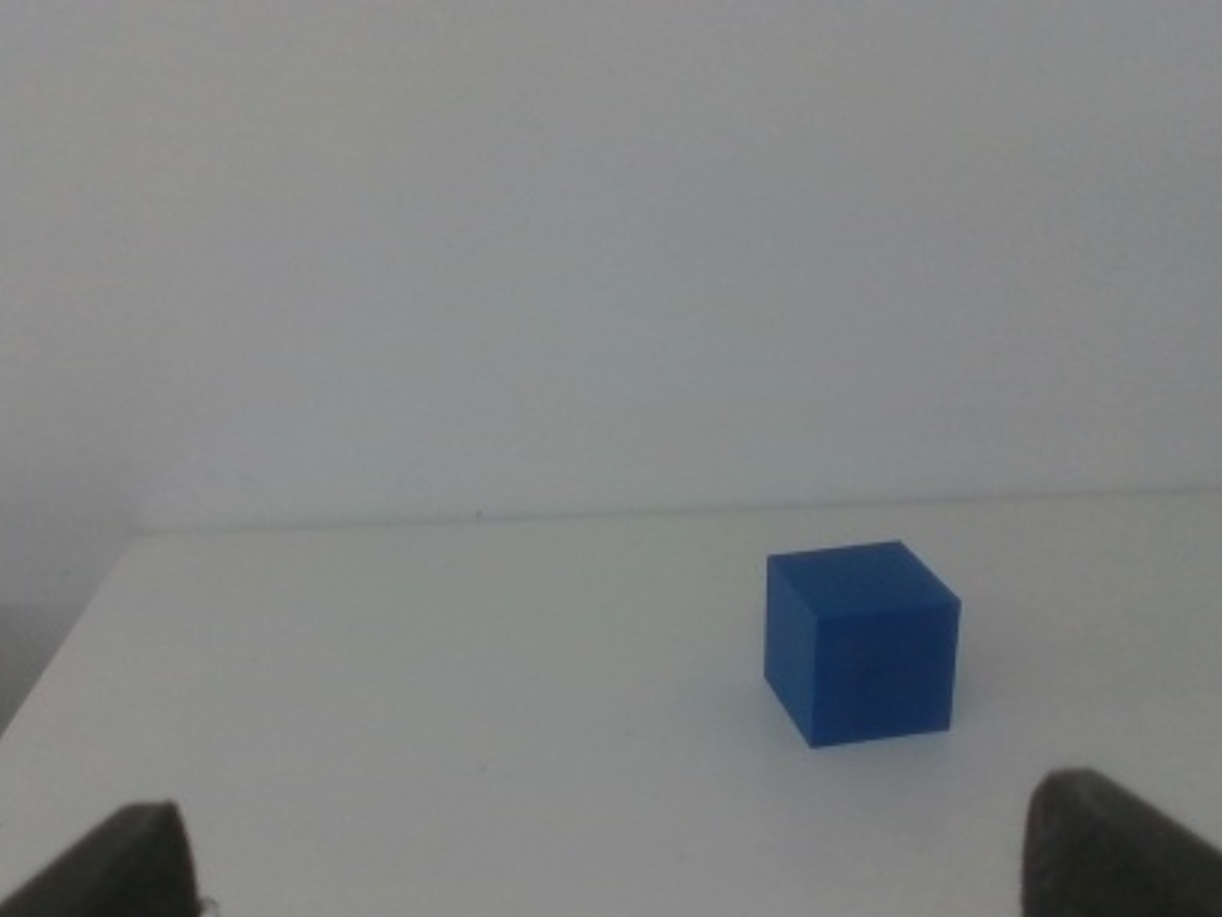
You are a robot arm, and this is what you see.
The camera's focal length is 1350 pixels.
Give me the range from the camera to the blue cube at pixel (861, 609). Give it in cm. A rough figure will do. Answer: 45cm.
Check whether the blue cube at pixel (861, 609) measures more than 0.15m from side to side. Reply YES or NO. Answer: NO.
